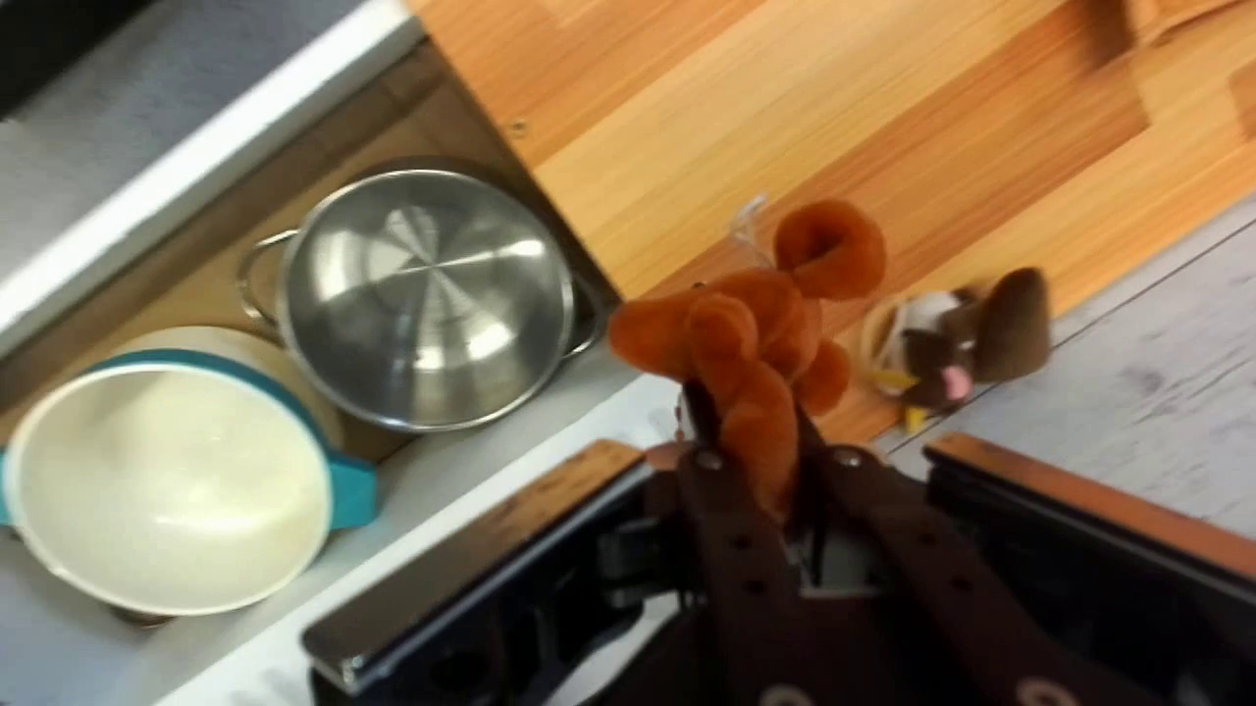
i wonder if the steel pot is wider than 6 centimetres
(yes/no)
yes
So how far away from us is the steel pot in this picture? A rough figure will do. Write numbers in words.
thirty-three centimetres
